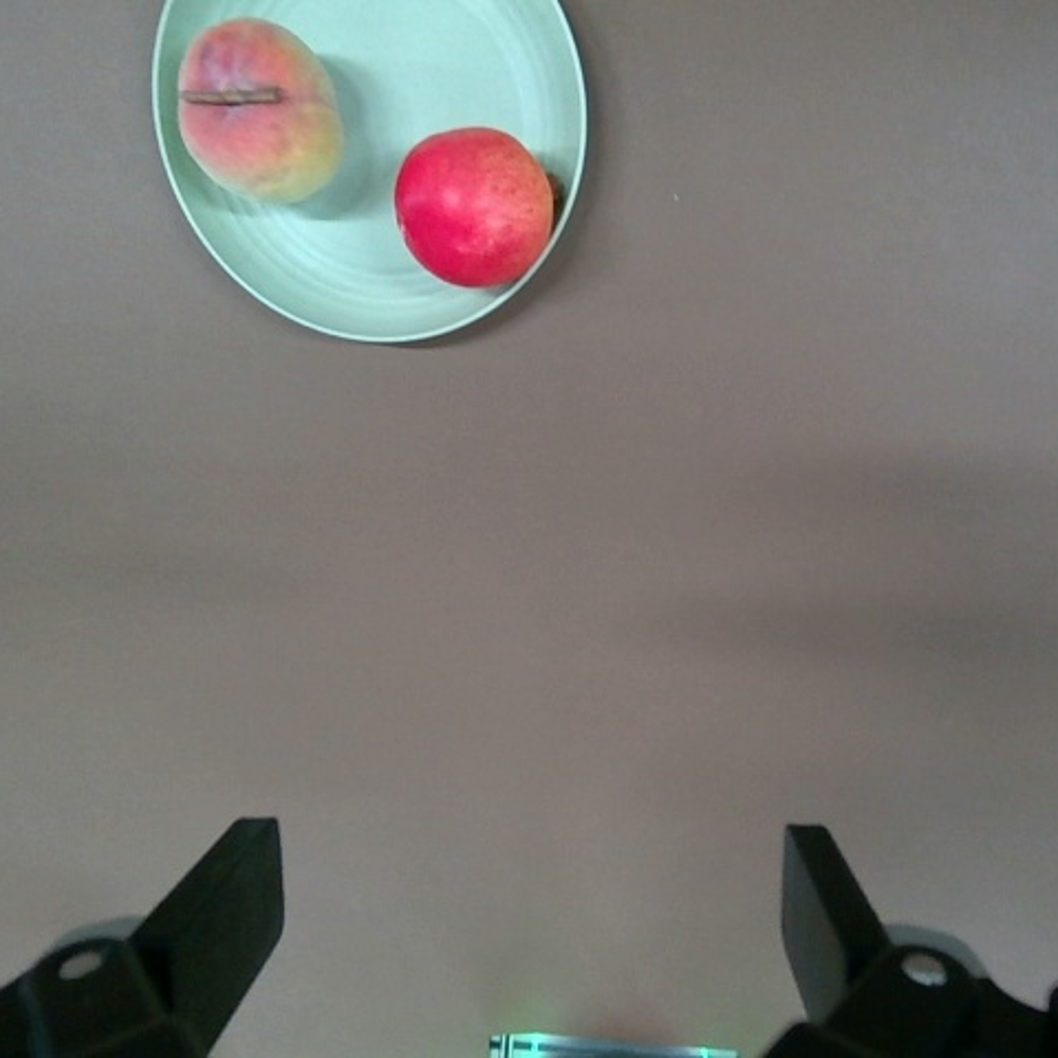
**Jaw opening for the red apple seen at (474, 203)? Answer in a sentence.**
The width of the red apple seen at (474, 203) is 79 mm.

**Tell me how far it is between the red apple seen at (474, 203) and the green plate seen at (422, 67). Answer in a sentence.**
A string stretched from the red apple seen at (474, 203) to the green plate seen at (422, 67) would measure 105 mm.

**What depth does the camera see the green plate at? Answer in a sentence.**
The green plate appears at a camera distance of 457 mm.

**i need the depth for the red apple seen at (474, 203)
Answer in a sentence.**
The red apple seen at (474, 203) has a depth from the camera of 416 mm.

